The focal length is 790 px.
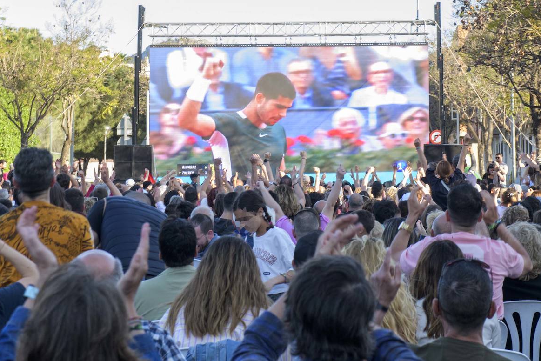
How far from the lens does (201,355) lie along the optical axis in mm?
3425

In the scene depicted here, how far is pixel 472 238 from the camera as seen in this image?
4.41 meters

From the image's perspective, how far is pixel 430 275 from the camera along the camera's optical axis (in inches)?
157

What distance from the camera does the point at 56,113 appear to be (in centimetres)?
4384

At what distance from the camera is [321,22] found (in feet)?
86.0

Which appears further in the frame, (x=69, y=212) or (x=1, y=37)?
(x=1, y=37)

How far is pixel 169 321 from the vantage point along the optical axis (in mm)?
3737

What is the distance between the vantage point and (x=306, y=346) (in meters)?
2.14

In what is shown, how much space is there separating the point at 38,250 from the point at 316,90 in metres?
24.1

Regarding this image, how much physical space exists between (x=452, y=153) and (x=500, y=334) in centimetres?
1713

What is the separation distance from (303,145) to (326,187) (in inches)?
440

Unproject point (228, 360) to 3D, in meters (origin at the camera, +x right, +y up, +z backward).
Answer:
(-0.18, -0.78, -3.40)

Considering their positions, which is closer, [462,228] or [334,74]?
[462,228]

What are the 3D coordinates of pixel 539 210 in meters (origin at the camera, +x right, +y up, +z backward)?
(2.62, -0.29, -7.64)

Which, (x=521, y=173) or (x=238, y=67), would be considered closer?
(x=521, y=173)

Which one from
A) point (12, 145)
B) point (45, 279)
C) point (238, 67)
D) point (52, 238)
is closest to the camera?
point (45, 279)

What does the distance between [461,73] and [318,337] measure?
39208 mm

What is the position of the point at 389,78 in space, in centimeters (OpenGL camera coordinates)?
(394, 336, -2603)

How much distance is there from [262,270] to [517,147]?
46.8m

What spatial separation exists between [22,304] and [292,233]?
3.66 meters

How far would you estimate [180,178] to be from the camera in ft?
83.7

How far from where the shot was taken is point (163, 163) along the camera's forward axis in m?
26.1

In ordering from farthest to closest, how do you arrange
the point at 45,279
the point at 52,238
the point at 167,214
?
the point at 167,214 → the point at 52,238 → the point at 45,279
